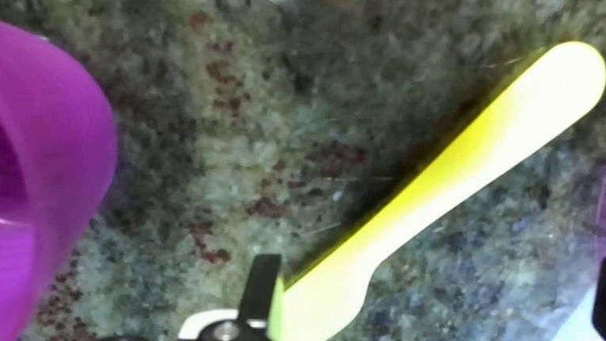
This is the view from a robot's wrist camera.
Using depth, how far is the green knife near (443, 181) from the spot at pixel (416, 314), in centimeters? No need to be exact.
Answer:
5 centimeters.
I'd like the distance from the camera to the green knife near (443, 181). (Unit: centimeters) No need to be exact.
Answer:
18 centimeters.
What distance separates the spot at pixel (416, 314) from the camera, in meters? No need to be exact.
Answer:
0.19 meters.
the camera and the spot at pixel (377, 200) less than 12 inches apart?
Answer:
Yes.
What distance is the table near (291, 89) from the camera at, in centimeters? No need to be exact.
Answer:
17 centimeters.
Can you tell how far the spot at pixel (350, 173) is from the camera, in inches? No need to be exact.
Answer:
7 inches.
